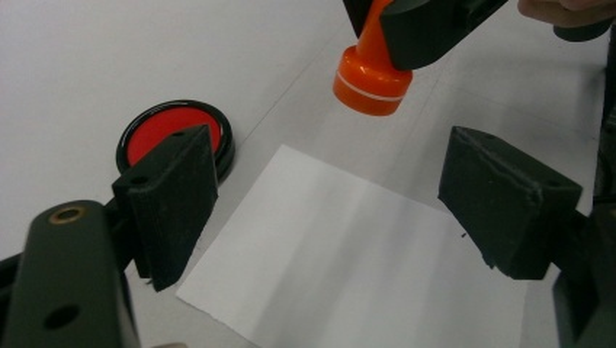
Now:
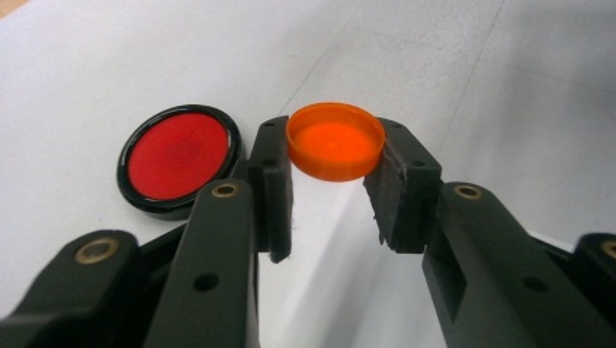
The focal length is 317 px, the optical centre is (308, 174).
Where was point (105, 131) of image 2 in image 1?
[103, 117]
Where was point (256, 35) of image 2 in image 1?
[248, 43]
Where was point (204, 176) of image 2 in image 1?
hidden
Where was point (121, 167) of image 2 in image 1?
[120, 150]
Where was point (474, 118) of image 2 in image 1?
[430, 129]
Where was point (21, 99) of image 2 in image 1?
[17, 82]
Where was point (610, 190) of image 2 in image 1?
hidden
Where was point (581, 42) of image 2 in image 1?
[518, 75]
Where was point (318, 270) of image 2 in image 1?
[294, 246]
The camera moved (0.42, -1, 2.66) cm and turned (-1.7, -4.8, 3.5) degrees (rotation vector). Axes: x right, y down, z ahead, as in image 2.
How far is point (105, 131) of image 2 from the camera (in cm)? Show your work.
In image 1: (103, 117)
Lens distortion: small
With the camera's turn undone = (103, 117) rotated by (1.7, 4.8, -3.5) degrees = (135, 122)
Shift in x = 135 - 105 = 30 px
Pixels from centre = 135 - 308 = -173 px
Depth = (focal length × move right - pixels from centre × move ahead) / shift = (317 × 0.42 - (-173) × 2.66) / 30 = (133.14 - (-460.18)) / 30 = 593.32 / 30 = 19.8 cm
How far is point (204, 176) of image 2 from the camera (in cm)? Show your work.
In image 1: hidden, so can't triangulate
Estimated depth ≈ 16.0 cm
